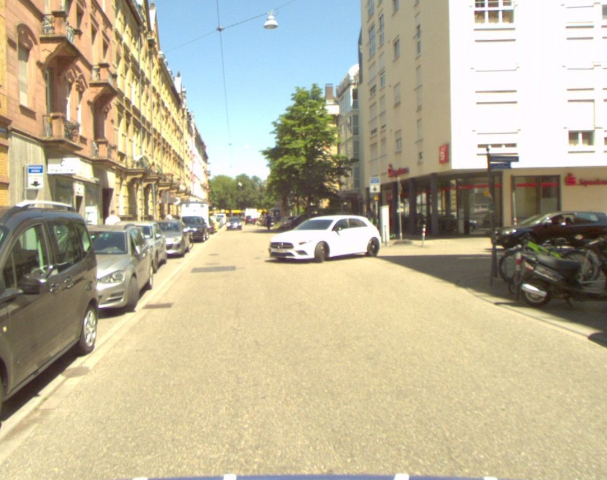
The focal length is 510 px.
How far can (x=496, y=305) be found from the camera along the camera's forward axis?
9.58m

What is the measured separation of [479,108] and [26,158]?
60.7 feet

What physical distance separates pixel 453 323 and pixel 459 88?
17587 millimetres

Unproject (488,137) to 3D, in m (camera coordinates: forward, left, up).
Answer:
(23.42, -7.80, 4.47)

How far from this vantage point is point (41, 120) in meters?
16.0

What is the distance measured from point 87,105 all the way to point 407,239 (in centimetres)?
1666

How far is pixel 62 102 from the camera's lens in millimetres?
18141

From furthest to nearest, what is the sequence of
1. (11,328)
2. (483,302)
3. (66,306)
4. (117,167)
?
(117,167)
(483,302)
(66,306)
(11,328)

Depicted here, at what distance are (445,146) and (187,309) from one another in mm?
18055

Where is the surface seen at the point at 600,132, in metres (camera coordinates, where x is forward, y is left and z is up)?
(24.25, -12.67, 4.74)

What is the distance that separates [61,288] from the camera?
4.82m

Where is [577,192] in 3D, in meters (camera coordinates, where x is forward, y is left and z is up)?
(26.58, -12.81, 2.36)

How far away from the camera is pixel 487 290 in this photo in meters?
11.1

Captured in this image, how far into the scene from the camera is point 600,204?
26.8 metres

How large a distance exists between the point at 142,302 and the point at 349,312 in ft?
13.5

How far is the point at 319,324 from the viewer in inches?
303

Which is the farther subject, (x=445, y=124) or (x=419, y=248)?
(x=445, y=124)

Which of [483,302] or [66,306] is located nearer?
[66,306]

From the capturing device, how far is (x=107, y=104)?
77.0 ft

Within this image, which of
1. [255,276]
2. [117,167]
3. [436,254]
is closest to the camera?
[255,276]

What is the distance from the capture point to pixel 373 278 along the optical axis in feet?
42.3

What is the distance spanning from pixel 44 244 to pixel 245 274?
933 cm

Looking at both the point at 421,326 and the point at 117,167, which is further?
the point at 117,167
